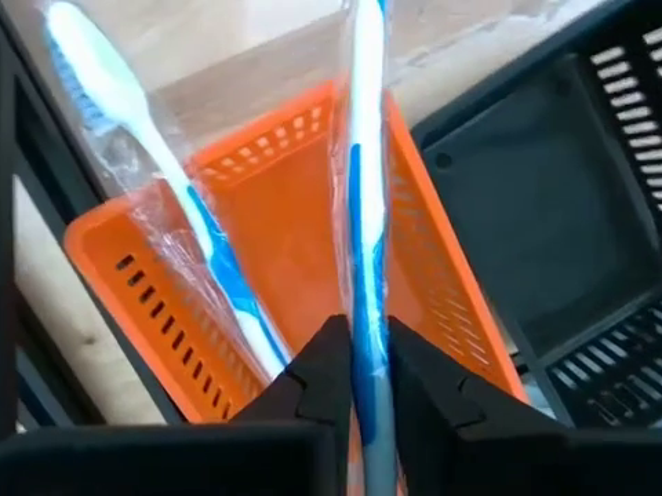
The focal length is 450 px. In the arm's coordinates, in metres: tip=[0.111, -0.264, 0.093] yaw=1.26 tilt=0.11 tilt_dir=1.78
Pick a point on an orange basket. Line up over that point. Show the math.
Orange basket: at (275, 221)
Spot straight below the gripper: (320, 225)
Offset right in the picture: about -0.021 m
Offset up in the picture: about 0.003 m
Picture right, in the arm's axes = (cos(yaw), sin(yaw)) = (cos(1.26), sin(1.26)) = (0.306, 0.952)
Picture up, in the arm's axes = (-sin(yaw), cos(yaw)) = (-0.952, 0.306)
Move = offset right * picture right + offset up * picture up = -0.021 * (0.306, 0.952) + 0.003 * (-0.952, 0.306) = (-0.009, -0.019) m
Goal = tip + move = (0.111, -0.264) + (-0.009, -0.019) = (0.102, -0.283) m
Length of the move = sqrt((-0.009)^2 + (-0.019)^2) = 0.021 m
Lined up to begin with (within 0.02 m)? 0.021 >= 0.02, so no
